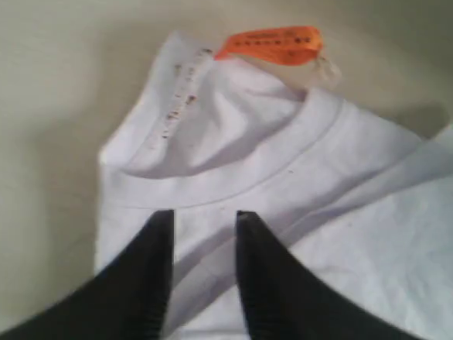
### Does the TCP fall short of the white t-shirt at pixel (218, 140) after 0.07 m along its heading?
yes

